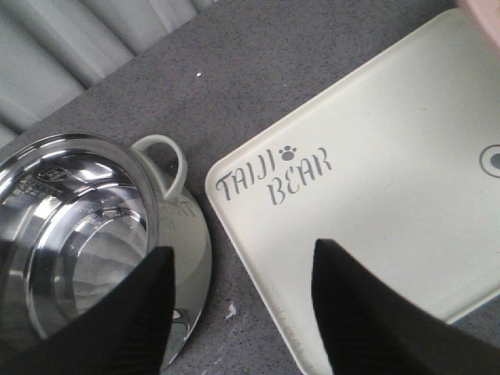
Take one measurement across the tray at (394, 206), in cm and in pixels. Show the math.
Actual size ≈ 27.1 cm
Edge pixels: (324, 90), (461, 315)
Apparent size = √((461 − 324)² + (315 − 90)²) = 263 px
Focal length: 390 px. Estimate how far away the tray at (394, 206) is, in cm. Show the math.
Depth = focal length × actual size / apparent size = 390 × 27.1 / 263 = 40.2 cm
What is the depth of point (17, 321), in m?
0.41
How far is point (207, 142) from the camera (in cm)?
50.4
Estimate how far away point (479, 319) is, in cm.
34.0
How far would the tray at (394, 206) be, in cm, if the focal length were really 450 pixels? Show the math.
Depth = focal length × actual size / apparent size = 450 × 27.1 / 263 = 46.4 cm
